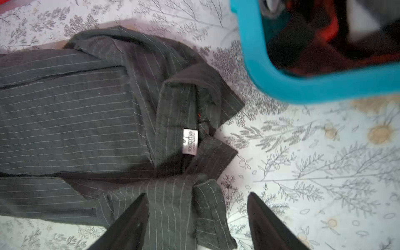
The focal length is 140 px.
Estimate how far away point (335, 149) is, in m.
0.16
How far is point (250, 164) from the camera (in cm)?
18.7
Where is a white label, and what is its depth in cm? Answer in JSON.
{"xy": [190, 141], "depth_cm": 19.2}
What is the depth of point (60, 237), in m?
0.27
